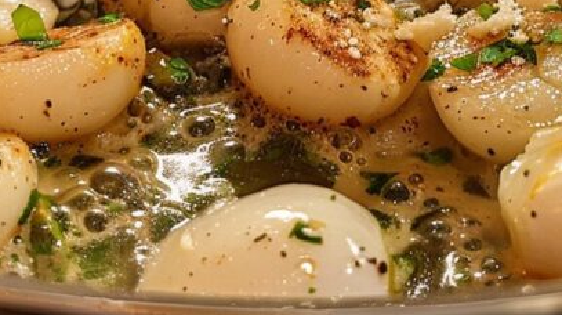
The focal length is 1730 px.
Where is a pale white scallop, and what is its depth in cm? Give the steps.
Pixel: (276, 249)
Endpoints: (148, 260), (383, 243)
Apparent span = √((383 - 148)² + (260 - 243)²) = 236 px
Real span ≈ 3.9 cm
Distance from the camera = focal length × real span / apparent span = 1730 × 3.9 / 236 = 28.6 cm
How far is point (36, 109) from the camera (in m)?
0.318
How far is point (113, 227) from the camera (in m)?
0.310
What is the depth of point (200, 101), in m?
0.336
